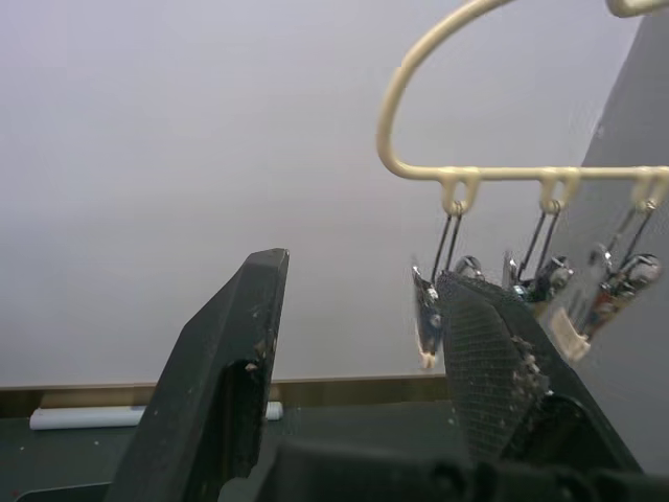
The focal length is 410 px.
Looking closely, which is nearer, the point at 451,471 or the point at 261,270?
the point at 451,471

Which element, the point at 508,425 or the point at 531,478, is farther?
the point at 508,425

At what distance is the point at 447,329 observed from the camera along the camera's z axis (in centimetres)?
9.5

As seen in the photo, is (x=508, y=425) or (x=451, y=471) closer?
(x=451, y=471)

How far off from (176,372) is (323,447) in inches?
1.12

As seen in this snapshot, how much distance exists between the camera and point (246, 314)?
71 mm

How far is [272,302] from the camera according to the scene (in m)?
0.075

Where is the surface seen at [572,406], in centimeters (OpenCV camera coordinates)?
(3.5, 2.3, 6.0)

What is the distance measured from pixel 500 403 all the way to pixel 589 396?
1.4cm

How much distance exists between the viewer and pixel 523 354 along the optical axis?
0.220 feet

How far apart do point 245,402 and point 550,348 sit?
51 millimetres

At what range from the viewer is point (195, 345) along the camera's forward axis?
0.067 m

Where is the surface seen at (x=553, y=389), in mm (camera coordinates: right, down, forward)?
(33, 21, 61)

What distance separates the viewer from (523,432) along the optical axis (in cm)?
6.4

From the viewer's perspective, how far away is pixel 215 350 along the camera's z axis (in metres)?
0.064

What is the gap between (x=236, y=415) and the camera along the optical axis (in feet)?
0.213

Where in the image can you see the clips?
[428,314]
